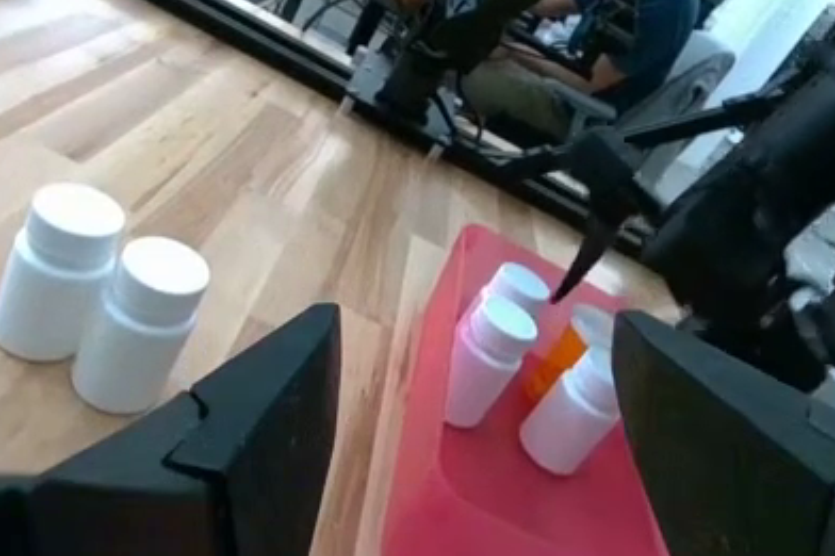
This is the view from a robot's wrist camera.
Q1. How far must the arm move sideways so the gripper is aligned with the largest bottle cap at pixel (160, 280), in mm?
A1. left 115

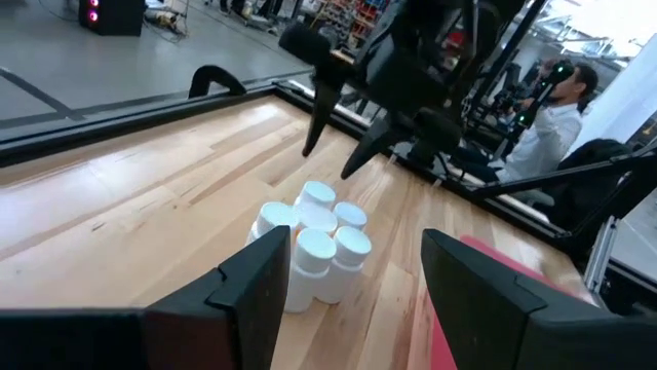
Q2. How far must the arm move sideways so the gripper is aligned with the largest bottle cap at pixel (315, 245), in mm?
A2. left 23

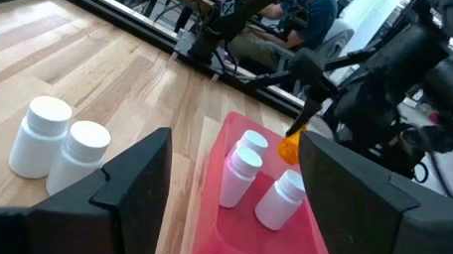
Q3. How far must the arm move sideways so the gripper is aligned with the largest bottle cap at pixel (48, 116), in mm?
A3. left 150

